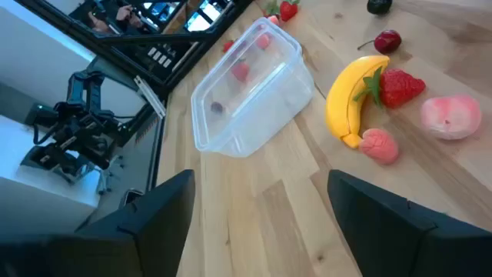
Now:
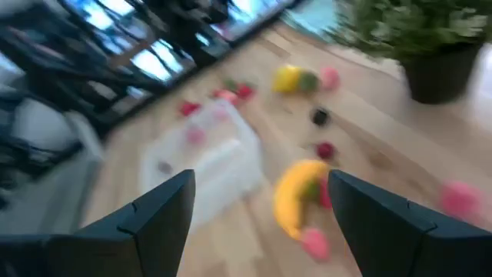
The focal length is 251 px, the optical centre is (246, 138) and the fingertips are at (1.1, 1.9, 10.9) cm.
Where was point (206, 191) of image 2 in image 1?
[254, 119]
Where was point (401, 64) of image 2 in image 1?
out of view
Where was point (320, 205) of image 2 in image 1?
[382, 105]
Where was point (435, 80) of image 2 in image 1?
out of view
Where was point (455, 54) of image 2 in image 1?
out of view
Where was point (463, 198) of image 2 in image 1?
out of view
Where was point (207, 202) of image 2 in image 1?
[257, 130]
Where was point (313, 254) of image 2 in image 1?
[375, 157]
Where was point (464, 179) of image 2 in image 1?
out of view
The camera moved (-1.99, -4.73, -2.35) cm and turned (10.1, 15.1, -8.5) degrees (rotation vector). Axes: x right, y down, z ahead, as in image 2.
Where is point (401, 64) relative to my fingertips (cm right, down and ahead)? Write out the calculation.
Match in image 1: out of view, so can't triangulate
Depth ≈ 28.2 cm
Right of the camera ≈ 17.7 cm
Down from the camera ≈ -8.5 cm
Offset = (right, down, depth) − fingertips = (17.7, -8.5, 28.2) − (1.1, 1.9, 10.9) = (16.6, -10.4, 17.3) cm
Is that point where the fingertips would close? no
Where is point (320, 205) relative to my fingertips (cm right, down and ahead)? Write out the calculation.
Match in image 1: (382, 105)
Lens distortion: small
With the camera's turn undone = (382, 105) rotated by (-10.1, -15.1, 8.5) degrees = (305, 164)
Parallax in y = 164 − 205 = -41 px
Pixels from centre = 164 − 138 = 26 px
Depth = (focal length × move down − pixels from centre × move ahead) / parallax = (251 × (-4.73) − 26 × (-2.35)) / (-41) = (-1187.23 − (-61.1)) / (-41) = -1126.13 / (-41) = 27.5 cm
Right of the camera = (x − centre x) × depth / focal length = (320 − 246) × 27.5 / 251 = 8.1 cm
Down from the camera = (y − centre y) × depth / focal length = (205 − 138) × 27.5 / 251 = 7.3 cm
Offset = (right, down, depth) − fingertips = (8.1, 7.3, 27.5) − (1.1, 1.9, 10.9) = (7.0, 5.4, 16.6) cm
Is that point where the fingertips would close? no
